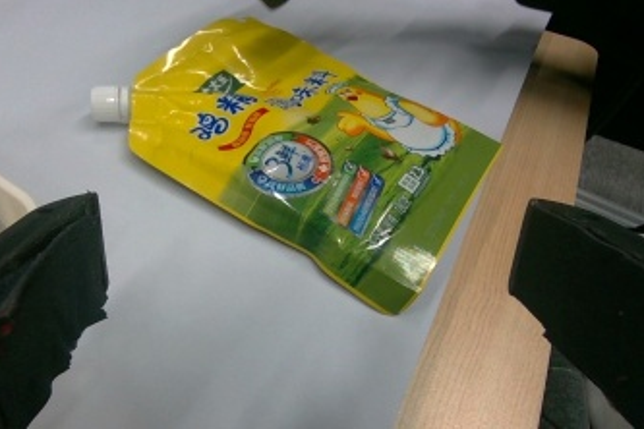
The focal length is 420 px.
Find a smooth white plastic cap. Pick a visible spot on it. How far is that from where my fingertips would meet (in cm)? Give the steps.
Where the fingertips would meet: at (307, 221), depth ≈ 11.2 cm
Smooth white plastic cap: at (107, 95), depth ≈ 22.9 cm
Forward = object depth - fingertip depth = 22.9 - 11.2 = 11.7 cm
Right of the fingertips ≈ -9.8 cm
Down from the fingertips ≈ -6.2 cm
Straight-line distance = √(forward² + right² + down²) = √(11.7² + (-9.8)² + (-6.2)²) = 16.5 cm
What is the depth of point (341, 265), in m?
0.175
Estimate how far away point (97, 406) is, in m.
0.138
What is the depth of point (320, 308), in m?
0.170
